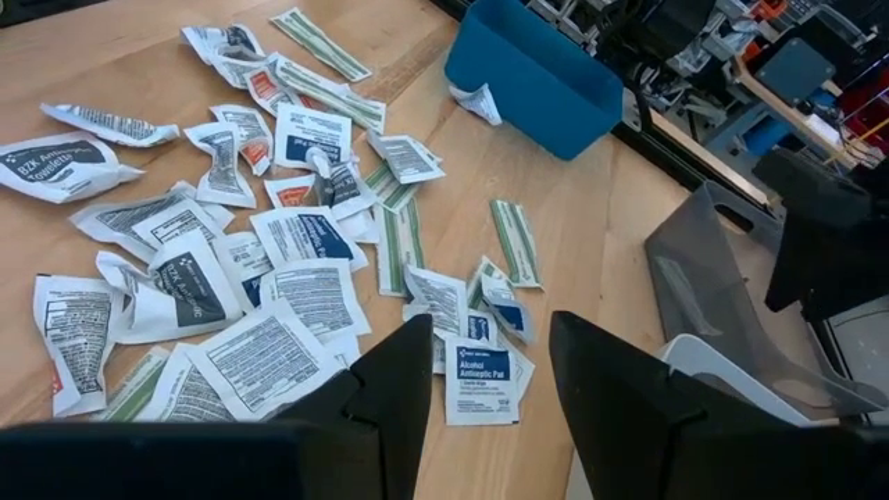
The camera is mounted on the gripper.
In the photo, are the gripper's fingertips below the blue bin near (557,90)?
Yes.

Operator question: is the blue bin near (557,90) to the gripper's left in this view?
No.

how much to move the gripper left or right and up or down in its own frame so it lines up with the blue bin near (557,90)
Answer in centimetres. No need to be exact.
9 cm to the right; 5 cm up.

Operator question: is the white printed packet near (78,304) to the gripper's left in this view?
Yes.

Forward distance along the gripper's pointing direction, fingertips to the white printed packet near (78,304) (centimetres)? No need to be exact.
About 7 cm.

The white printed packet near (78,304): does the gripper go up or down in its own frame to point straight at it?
Down.

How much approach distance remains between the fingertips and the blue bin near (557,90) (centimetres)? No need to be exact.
About 36 cm.

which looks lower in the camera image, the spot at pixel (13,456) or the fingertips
The spot at pixel (13,456).

